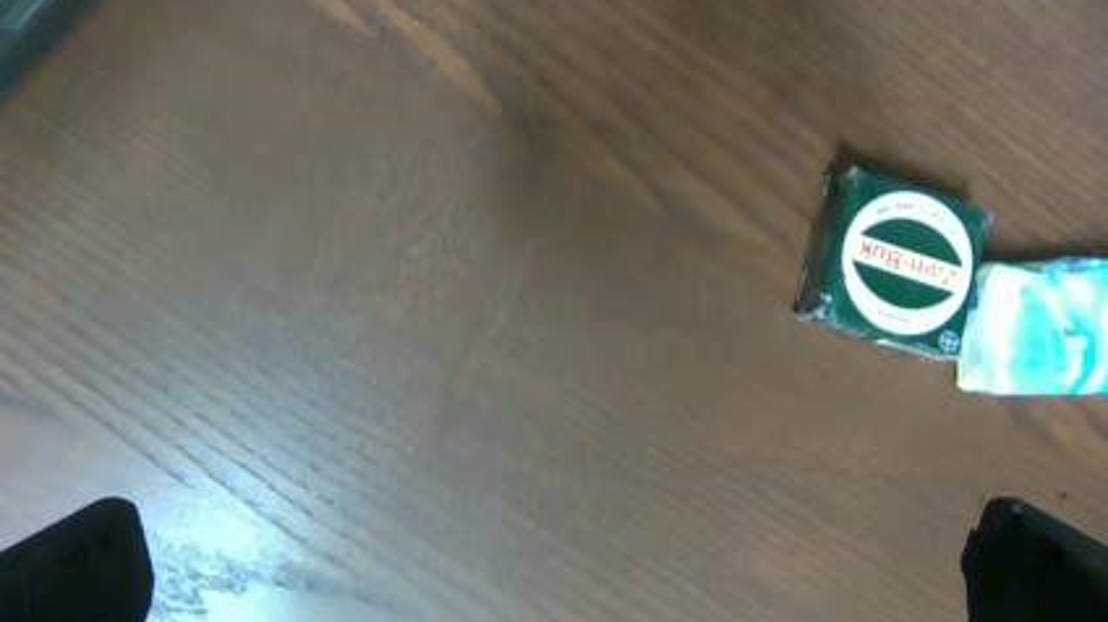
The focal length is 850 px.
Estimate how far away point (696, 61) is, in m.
0.35
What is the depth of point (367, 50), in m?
0.34
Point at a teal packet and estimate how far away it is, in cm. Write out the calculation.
Location: (1057, 335)
Edges: (1053, 262), (1057, 396)
Apparent span = sqrt((1057 - 1053)^2 + (396 - 262)^2) = 134 px
Real span: about 5.3 cm
Distance from the camera = focal length * real span / apparent span = 850 * 5.3 / 134 = 33.6 cm
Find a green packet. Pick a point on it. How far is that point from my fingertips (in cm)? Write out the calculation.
Where the fingertips would meet: pixel (541, 551), depth: about 9.5 cm
Green packet: pixel (900, 236), depth: about 33.2 cm
Forward = object depth - fingertip depth = 33.2 - 9.5 = 23.7 cm
Right of the fingertips: about 13.8 cm
Down from the fingertips: about -3.9 cm
Distance = sqrt(forward^2 + right^2 + down^2) = sqrt(23.7^2 + 13.8^2 + (-3.9)^2) = 27.7 cm
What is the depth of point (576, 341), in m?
0.34
